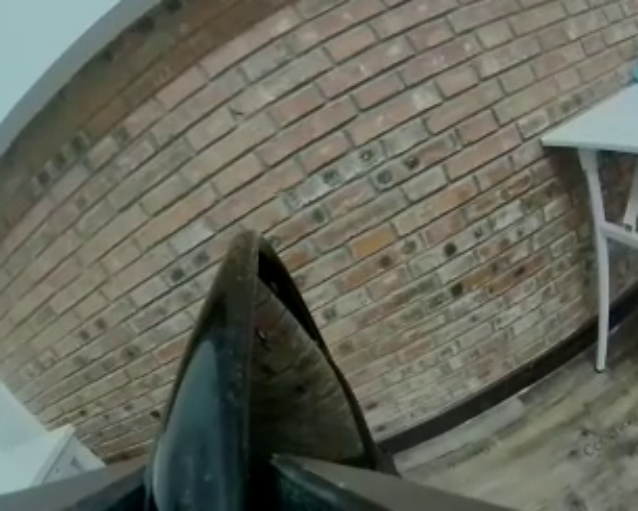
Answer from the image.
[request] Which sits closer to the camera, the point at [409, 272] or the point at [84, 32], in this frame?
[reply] point at [84, 32]
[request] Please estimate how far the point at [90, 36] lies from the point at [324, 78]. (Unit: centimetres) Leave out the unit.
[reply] 47.4
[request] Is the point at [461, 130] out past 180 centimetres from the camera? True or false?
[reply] False.
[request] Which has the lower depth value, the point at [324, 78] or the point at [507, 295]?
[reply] point at [324, 78]
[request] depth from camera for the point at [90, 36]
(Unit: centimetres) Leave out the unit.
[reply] 43.9
